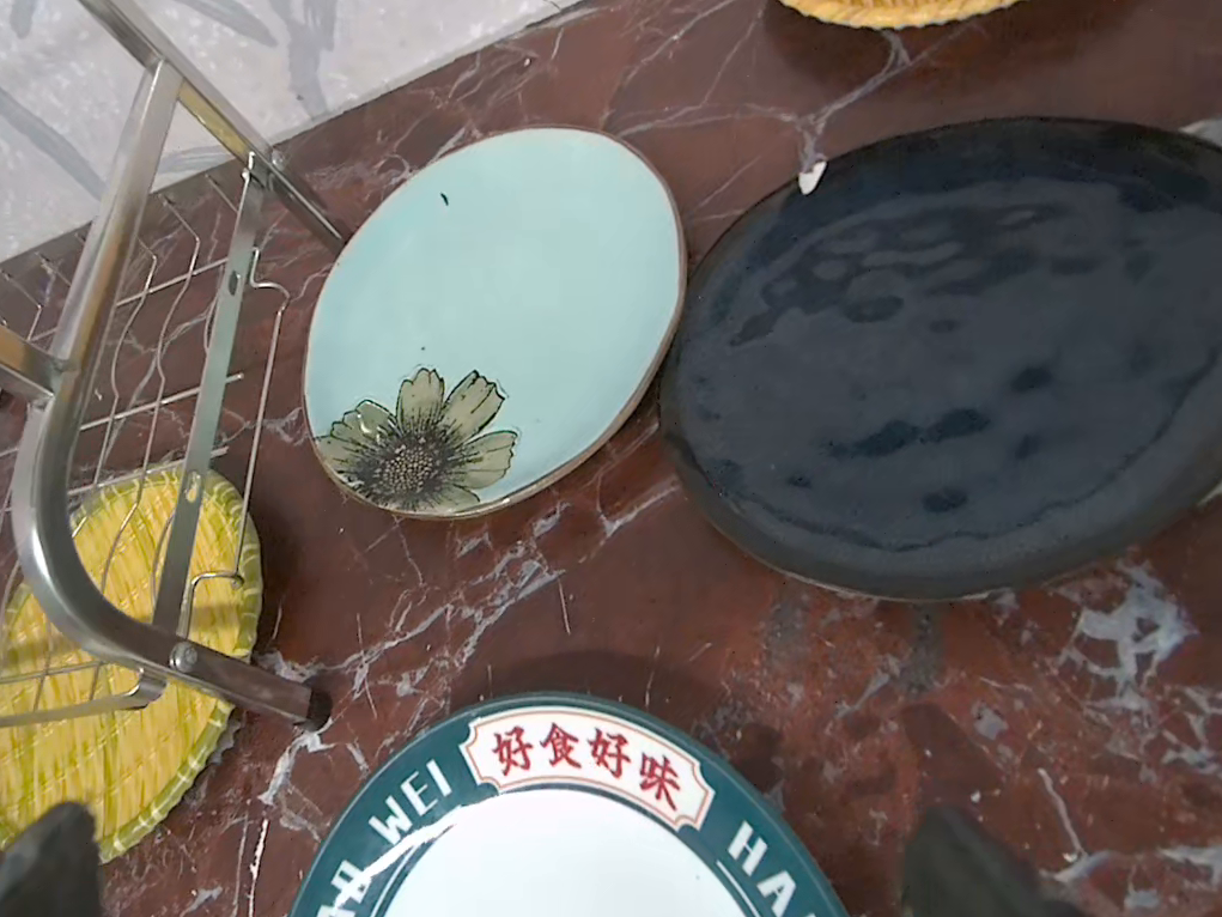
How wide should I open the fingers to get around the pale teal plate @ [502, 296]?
Around 19.5 centimetres.
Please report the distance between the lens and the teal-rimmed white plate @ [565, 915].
Around 26.0 centimetres.
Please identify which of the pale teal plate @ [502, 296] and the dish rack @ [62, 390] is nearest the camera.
The dish rack.
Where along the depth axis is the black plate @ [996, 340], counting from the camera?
Around 27.9 centimetres.
